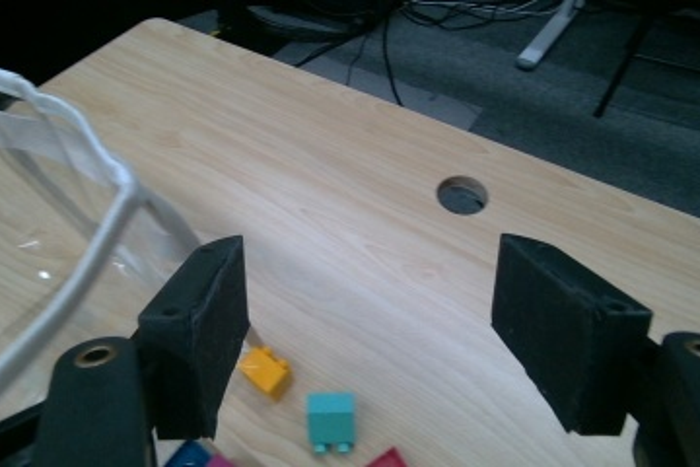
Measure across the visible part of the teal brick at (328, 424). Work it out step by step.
Actual size ≈ 3.1 cm
Edges: (308, 424), (354, 424)
Size in pixels = 354 − 308 = 46 px
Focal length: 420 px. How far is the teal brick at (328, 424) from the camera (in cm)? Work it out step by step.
Distance = focal length × actual size ÷ size in pixels = 420 × 3.1 ÷ 46 = 28.3 cm
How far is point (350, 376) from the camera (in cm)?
32.0
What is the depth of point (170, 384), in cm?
6.9
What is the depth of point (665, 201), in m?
1.179
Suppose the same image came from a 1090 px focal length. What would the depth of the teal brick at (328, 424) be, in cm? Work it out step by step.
Distance = focal length × actual size ÷ size in pixels = 1090 × 3.1 ÷ 46 = 73.5 cm
